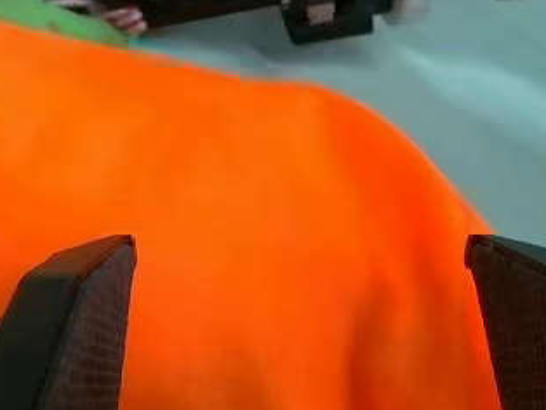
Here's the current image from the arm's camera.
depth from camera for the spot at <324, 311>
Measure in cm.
12.5 cm or so.
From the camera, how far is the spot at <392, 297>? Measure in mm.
The depth is 128 mm.
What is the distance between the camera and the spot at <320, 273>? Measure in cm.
I'd estimate 13.1 cm.
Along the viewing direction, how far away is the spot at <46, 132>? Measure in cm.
Close to 14.1 cm.
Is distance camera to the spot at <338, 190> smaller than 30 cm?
Yes.
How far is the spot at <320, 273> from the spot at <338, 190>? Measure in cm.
It comes to 2.2 cm.
